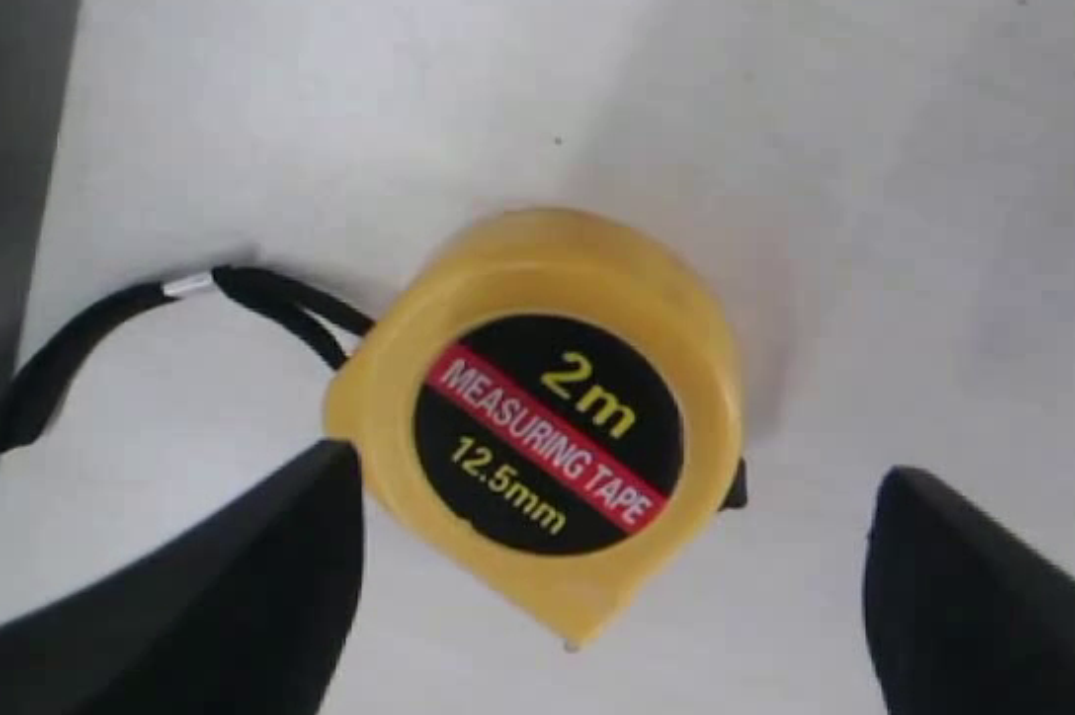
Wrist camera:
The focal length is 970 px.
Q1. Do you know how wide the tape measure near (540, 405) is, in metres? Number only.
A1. 0.057

